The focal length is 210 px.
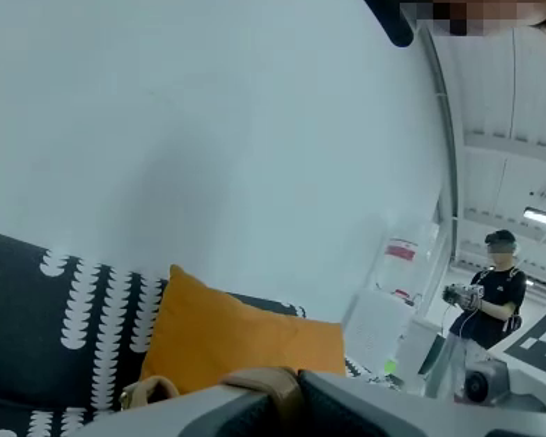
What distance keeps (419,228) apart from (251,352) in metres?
1.148

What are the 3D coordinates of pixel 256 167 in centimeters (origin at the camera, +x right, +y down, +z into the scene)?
(-4.6, -14.7, 62.2)

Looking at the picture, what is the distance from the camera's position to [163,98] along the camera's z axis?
0.444m

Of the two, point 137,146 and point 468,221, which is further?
point 468,221

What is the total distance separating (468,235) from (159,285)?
5.687m

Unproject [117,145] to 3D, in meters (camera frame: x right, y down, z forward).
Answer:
(-0.320, -0.165, 0.400)

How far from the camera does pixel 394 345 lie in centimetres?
86.9

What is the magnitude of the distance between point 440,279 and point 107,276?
20.759 feet

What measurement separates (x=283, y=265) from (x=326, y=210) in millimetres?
291

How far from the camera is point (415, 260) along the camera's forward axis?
988mm

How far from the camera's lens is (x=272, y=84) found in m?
0.612

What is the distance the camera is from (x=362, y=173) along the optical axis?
0.977 meters

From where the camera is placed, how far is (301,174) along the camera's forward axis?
2.407 feet

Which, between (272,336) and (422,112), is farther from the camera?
(422,112)

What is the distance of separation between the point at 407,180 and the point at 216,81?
1.406 m

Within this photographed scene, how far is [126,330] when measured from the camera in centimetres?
35.0

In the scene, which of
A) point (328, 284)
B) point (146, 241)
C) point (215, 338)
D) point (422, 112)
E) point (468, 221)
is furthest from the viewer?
point (468, 221)

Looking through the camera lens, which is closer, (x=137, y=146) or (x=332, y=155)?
(x=137, y=146)

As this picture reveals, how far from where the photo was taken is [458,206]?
2.834 metres

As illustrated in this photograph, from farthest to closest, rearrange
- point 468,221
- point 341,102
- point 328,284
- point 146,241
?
point 468,221
point 328,284
point 341,102
point 146,241

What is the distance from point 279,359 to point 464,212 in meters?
4.432

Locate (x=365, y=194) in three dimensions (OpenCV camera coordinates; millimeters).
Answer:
(462, -137, 1023)

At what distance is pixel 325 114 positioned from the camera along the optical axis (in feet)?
2.515
